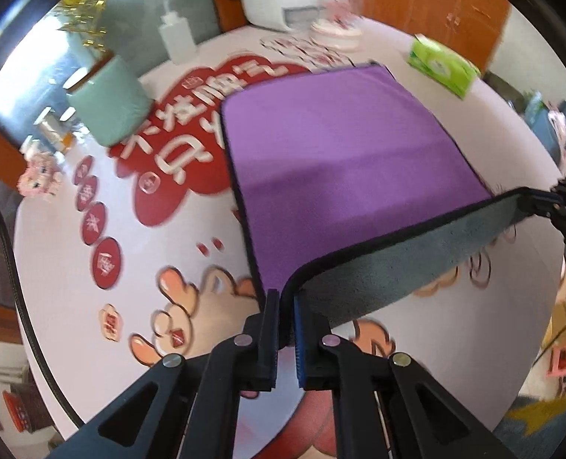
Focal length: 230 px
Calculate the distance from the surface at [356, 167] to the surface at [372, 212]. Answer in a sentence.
The real-world distance between the surface at [356, 167] and the surface at [372, 212] is approximately 0.052 meters.
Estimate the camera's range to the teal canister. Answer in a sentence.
Along the camera's viewing axis, the teal canister is 0.211 meters out.
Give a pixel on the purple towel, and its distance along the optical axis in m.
[338, 165], 0.221 meters
